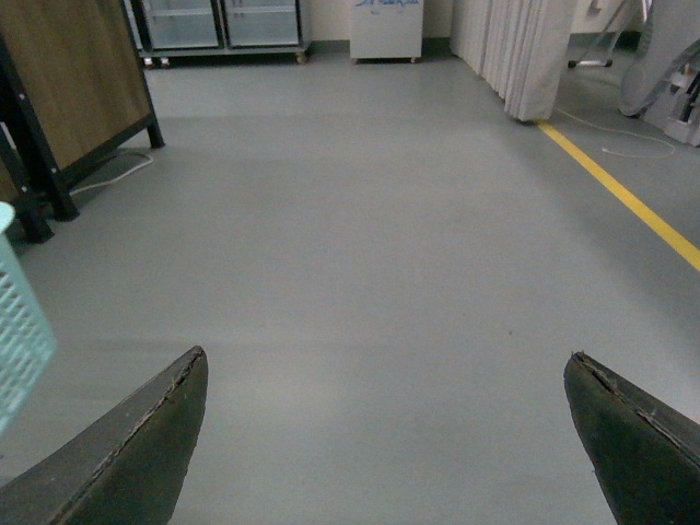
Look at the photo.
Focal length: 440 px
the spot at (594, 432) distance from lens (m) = 0.088
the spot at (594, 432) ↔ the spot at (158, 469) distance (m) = 0.085
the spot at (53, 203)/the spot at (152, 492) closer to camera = spot at (152, 492)
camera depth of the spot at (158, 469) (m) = 0.078
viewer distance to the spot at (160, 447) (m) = 0.079
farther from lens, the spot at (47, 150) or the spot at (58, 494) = spot at (47, 150)
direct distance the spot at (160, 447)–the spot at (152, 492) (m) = 0.008
